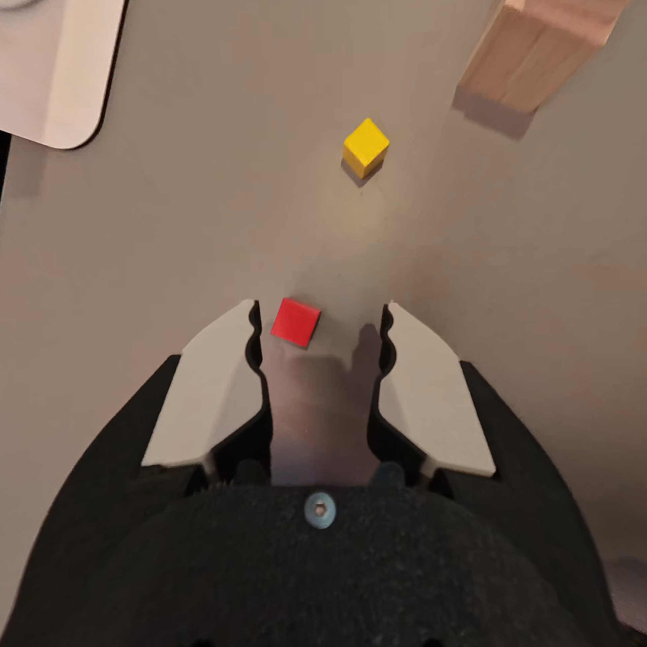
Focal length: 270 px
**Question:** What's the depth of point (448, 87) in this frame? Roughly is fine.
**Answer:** 18 centimeters.

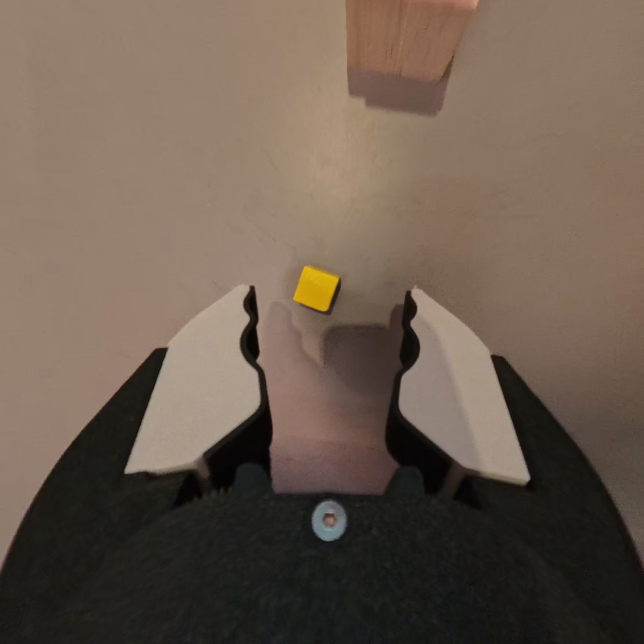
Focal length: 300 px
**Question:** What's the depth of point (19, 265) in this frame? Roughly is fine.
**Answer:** 20 centimeters.

